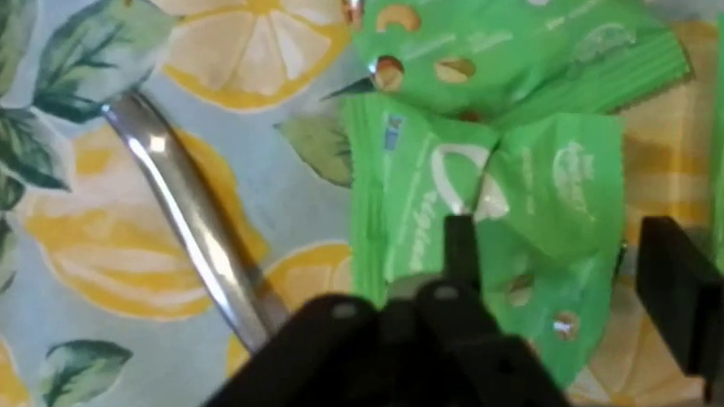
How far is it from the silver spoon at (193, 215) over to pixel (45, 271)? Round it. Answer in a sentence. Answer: Going straight from the silver spoon at (193, 215) to pixel (45, 271) covers 6cm.
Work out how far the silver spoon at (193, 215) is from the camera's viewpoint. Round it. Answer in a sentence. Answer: The silver spoon at (193, 215) appears at a camera distance of 23cm.
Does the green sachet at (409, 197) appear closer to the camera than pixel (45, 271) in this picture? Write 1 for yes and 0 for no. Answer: 1
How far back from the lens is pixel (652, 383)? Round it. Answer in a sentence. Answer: Along the camera's viewing axis, pixel (652, 383) is 20cm out.
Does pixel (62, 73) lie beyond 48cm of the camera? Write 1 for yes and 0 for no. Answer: 0
